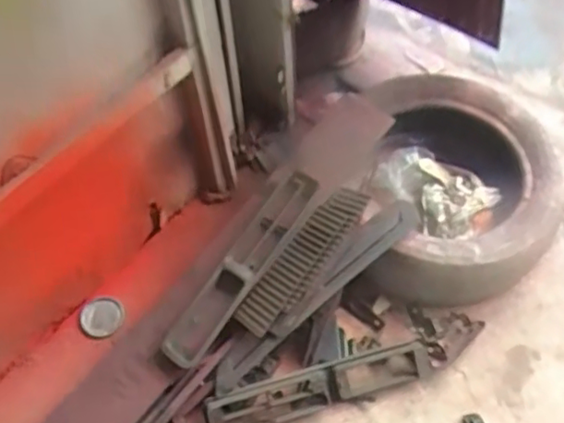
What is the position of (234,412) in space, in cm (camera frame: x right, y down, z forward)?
(-9.0, 37.7, 116.0)

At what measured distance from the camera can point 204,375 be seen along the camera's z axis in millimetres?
1179

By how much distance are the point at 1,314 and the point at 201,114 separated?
1.737ft

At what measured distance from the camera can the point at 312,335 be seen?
4.032 ft

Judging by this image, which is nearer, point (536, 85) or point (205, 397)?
point (205, 397)

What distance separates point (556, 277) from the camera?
130.6 centimetres

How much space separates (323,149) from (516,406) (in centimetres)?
62.4

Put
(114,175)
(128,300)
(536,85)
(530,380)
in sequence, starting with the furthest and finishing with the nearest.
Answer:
(536,85) → (128,300) → (530,380) → (114,175)

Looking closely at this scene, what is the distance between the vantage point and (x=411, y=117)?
56.16 inches

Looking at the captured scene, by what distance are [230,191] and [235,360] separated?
423mm

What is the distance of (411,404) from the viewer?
3.938 ft

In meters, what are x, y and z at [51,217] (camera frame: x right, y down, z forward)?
(-0.394, 0.010, 1.052)

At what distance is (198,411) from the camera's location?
46.46 inches

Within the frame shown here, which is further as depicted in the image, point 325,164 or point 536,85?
point 536,85

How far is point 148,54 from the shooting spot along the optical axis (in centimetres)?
114.9

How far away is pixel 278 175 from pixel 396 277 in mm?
310

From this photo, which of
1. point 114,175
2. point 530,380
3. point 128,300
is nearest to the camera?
point 114,175

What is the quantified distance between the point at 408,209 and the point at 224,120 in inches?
17.07

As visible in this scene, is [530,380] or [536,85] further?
[536,85]

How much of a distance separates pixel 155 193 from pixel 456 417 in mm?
752

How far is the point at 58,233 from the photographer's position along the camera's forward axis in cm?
110.2

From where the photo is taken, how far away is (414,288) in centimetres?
124.8

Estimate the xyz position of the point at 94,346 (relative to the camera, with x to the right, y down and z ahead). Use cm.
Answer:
(-38.5, 27.7, 126.4)
